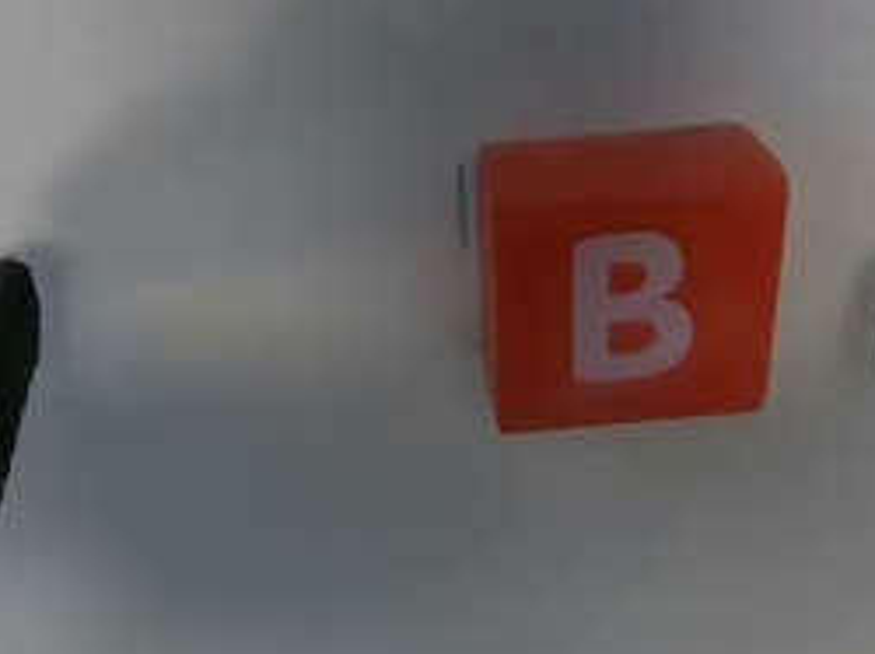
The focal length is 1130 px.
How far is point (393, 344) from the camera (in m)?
0.137
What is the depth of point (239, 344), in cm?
13.7
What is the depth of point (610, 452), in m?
0.147
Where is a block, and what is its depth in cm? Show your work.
Pixel: (635, 218)
Opposite edges: (485, 290), (782, 263)
Size in pixels = sqrt((782 - 485)**2 + (290 - 263)**2) = 298 px
Actual size ~ 3.0 cm
Distance from the camera = focal length * actual size / size in pixels = 1130 * 3.0 / 298 = 11.4 cm
